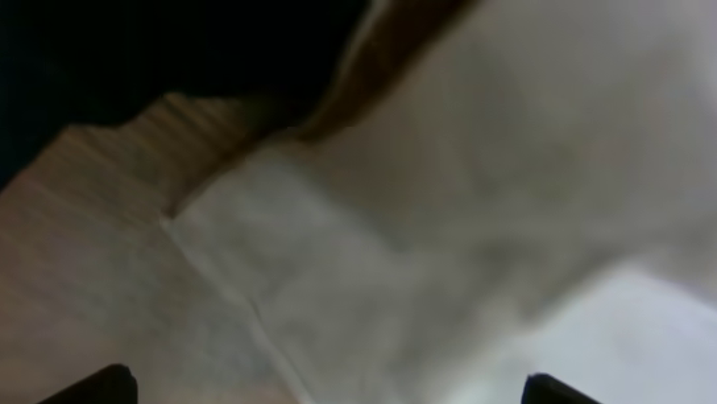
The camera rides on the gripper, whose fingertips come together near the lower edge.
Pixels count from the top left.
From the end effector fingertips to the black cloth seen at (27, 66) it is 10.9 centimeters.
